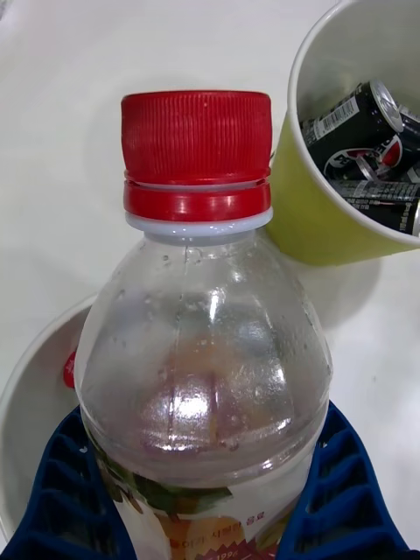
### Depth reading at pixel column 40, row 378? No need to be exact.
approximately 24 centimetres

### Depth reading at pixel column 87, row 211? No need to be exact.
approximately 45 centimetres

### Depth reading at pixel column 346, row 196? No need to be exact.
approximately 30 centimetres

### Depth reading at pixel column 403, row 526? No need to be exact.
approximately 42 centimetres

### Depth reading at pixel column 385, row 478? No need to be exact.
approximately 43 centimetres

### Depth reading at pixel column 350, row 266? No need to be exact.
approximately 46 centimetres

